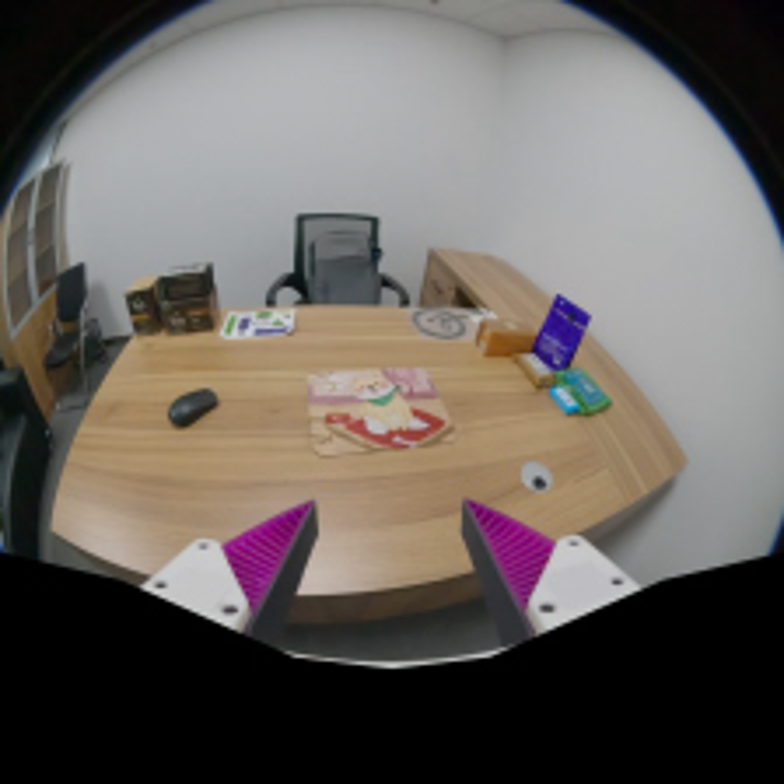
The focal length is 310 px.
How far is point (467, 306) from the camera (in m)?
1.307
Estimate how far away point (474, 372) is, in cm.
71.0
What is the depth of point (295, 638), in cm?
79.4
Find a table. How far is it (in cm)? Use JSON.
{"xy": [211, 491], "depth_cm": 38.5}
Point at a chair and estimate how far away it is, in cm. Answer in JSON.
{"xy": [337, 257], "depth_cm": 129.3}
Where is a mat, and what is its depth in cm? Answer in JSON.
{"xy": [376, 414], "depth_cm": 55.9}
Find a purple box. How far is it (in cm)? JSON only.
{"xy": [561, 334], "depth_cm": 72.9}
